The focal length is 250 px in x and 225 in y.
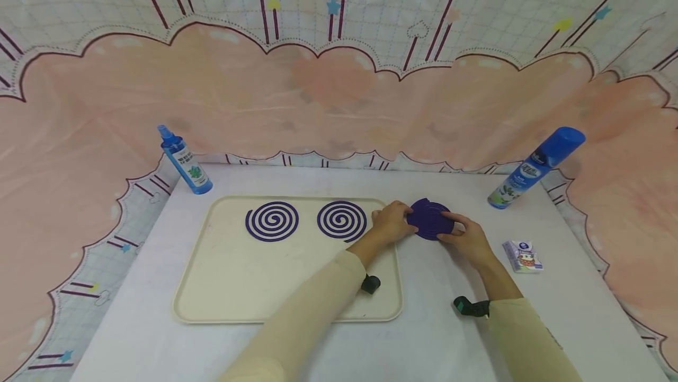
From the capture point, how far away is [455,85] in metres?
0.478

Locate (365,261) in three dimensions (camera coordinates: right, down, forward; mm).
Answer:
(35, 138, 454)

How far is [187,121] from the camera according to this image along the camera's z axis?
536 millimetres

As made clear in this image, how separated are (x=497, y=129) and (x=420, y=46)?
12.17 inches

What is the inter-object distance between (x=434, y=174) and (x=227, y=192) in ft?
1.874

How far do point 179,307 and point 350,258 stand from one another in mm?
325

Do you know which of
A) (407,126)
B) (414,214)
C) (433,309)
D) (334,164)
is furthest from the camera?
(334,164)

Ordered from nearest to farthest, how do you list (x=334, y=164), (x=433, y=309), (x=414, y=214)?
(x=433, y=309), (x=414, y=214), (x=334, y=164)

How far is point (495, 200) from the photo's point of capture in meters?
0.643

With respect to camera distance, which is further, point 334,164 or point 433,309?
point 334,164

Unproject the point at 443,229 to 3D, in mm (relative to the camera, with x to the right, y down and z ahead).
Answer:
(228, 100, 594)

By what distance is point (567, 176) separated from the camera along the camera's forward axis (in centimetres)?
65.3

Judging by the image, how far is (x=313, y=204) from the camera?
626 millimetres

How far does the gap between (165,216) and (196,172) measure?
13.1 cm

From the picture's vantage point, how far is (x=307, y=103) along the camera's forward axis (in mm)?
519

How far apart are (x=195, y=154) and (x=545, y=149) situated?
79.1 cm

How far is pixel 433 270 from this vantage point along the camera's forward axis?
0.548m

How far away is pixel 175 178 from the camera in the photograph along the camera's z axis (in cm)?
63.9

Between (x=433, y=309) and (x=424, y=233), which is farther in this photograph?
(x=424, y=233)

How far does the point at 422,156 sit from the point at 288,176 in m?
0.364

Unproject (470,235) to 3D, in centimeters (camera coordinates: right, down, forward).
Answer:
(25.8, 10.0, 52.3)

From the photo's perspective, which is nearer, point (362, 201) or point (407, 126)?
point (407, 126)

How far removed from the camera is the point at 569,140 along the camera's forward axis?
477 mm
